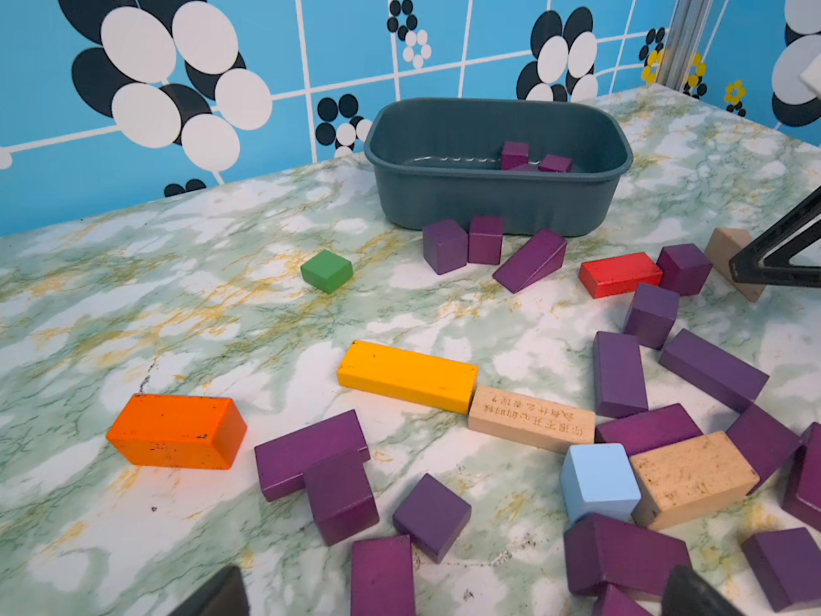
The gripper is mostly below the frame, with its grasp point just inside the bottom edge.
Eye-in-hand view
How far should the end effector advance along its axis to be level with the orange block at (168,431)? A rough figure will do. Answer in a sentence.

Moving straight along its axis, the tool tip reaches the level of the orange block at (168,431) after 13 centimeters.

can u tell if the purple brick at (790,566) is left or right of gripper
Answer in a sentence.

Relative to the end effector, the purple brick at (790,566) falls on the right.

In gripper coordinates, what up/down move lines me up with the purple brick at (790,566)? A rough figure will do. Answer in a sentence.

The up/down move of the end effector in its own frame that lines it up with the purple brick at (790,566) is 9 centimeters down.

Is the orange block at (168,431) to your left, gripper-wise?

yes

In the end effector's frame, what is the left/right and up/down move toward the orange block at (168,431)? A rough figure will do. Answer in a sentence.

In the gripper's own frame, pointing the fingers straight at the orange block at (168,431) calls for a shift of 15 centimeters left and 6 centimeters down.

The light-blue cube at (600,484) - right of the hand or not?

yes

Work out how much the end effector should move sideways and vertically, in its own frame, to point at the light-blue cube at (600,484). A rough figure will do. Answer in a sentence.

The alignment correction needed for the light-blue cube at (600,484) in the gripper frame is 8 centimeters right and 7 centimeters down.

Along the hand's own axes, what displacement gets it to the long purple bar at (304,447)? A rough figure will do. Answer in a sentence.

The hand-frame displacement from the fingertips to the long purple bar at (304,447) is 8 centimeters left, 7 centimeters down and 13 centimeters forward.

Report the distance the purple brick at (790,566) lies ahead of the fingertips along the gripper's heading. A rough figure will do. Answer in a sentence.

The along-axis distance from the fingertips to the purple brick at (790,566) works out to 8 centimeters.

